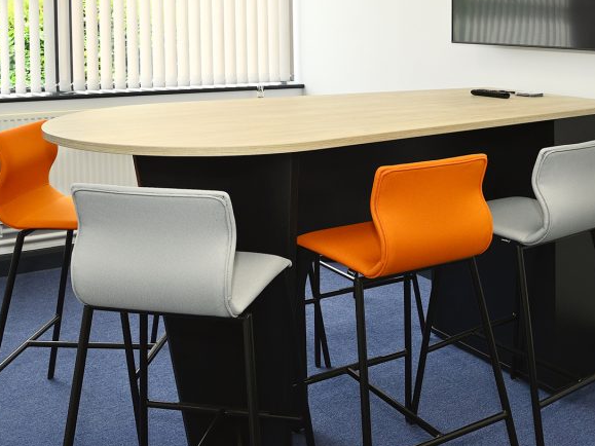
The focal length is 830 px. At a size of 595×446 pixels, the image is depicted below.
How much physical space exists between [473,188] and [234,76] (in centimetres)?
342

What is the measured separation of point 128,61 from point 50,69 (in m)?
0.47

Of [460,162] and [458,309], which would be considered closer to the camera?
[460,162]

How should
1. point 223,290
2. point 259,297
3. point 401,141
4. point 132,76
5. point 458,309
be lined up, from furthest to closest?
point 132,76, point 458,309, point 401,141, point 259,297, point 223,290

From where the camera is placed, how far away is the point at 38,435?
3045mm

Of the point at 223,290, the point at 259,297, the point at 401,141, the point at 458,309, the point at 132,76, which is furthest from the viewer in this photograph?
the point at 132,76

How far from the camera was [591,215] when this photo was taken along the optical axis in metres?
2.73

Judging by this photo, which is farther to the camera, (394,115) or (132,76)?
(132,76)

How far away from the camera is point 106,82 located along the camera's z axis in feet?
17.0

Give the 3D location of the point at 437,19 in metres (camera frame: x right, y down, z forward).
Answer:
(0.74, -1.09, 4.35)

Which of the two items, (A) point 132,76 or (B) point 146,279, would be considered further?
(A) point 132,76

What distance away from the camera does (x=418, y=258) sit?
2.28 metres

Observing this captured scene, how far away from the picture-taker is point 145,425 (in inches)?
104

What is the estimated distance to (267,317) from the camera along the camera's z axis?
2.51 metres

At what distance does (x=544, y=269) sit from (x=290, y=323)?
1.18 metres

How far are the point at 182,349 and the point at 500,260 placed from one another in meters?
1.43

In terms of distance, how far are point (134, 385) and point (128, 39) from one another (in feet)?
9.51

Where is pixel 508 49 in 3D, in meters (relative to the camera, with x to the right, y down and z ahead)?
(1.00, -0.82, 3.84)

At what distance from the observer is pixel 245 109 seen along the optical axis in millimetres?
2988

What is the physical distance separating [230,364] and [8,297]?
2.91 feet

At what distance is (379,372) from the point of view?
346 cm

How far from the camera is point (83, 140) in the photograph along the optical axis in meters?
2.30

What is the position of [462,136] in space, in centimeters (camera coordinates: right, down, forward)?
(64, -33, 314)
